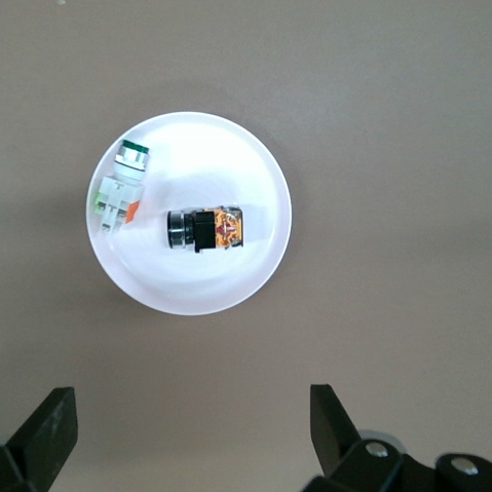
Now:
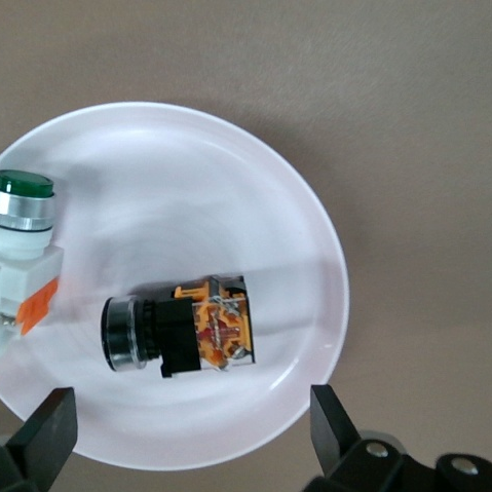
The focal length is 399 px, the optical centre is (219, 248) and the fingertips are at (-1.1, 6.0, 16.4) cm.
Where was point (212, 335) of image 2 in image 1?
[222, 230]
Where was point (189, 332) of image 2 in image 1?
[212, 226]
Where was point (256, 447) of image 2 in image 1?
[241, 299]
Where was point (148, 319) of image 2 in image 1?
[190, 220]
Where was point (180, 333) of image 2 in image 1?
[207, 225]
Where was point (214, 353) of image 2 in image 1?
[222, 240]
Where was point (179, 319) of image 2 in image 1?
[207, 219]
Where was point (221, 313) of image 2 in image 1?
[228, 219]
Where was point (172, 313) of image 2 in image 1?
[203, 216]
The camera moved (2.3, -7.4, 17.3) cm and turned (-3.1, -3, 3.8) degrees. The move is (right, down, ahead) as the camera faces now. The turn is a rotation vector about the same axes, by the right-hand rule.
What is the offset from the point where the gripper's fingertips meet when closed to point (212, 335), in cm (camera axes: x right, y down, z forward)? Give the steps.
Match in image 1: (222, 230)
Lens distortion: small
With the camera's turn undone = (222, 230) rotated by (3.1, 3, -3.8) degrees = (241, 207)
Parallax in y = 207 - 335 = -128 px
Pixels from centre = 207 - 248 = -41 px
Depth = (focal length · move down - pixels from centre · move ahead) / parallax = (399 · (-7.4) - (-41) · 17.3) / (-128) = (-2952.6 - (-709.3)) / (-128) = -2243.3 / (-128) = 17.5 cm
Right of the camera = (x - centre x) · depth / focal length = (212 - 219) · 17.5 / 399 = -0.3 cm
Down from the camera = (y - centre y) · depth / focal length = (335 - 248) · 17.5 / 399 = 3.8 cm
From the fingertips = (right, down, depth) - fingertips = (-0.3, 3.8, 17.5) - (-1.1, 6.0, 16.4) = (0.8, -2.2, 1.1) cm
If I closed now, would that point be between the fingertips? no
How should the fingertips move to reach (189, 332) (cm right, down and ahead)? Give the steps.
Match in image 1: (212, 226)
Lens distortion: small
With the camera's turn undone = (212, 226) rotated by (3.1, 3, -3.8) degrees = (231, 204)
Parallax in y = 204 - 332 = -128 px
Pixels from centre = 204 - 248 = -44 px
Depth = (focal length · move down - pixels from centre · move ahead) / parallax = (399 · (-7.4) - (-44) · 17.3) / (-128) = (-2952.6 - (-761.2)) / (-128) = -2191.4 / (-128) = 17.1 cm
Right of the camera = (x - centre x) · depth / focal length = (189 - 219) · 17.1 / 399 = -1.3 cm
Down from the camera = (y - centre y) · depth / focal length = (332 - 248) · 17.1 / 399 = 3.6 cm
From the fingertips = (right, down, depth) - fingertips = (-1.3, 3.6, 17.1) - (-1.1, 6.0, 16.4) = (-0.2, -2.4, 0.7) cm
If I closed now, would that point be between the fingertips? no
